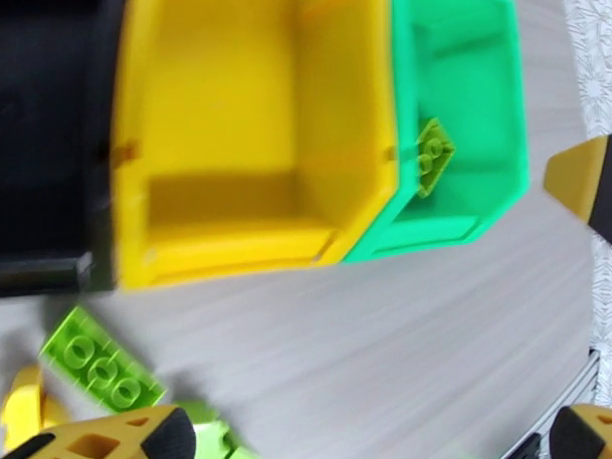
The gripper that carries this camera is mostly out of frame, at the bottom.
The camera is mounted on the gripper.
1. Estimate the camera's range to the black bin at pixel <14, 112>. Use inches. Tell me briefly.
Somewhere near 5.6 in.
2. need to line up on the black bin at pixel <14, 112>, how much each way
Use inches. Tell me briefly.
Move the gripper 6.7 in left and 2.9 in up.
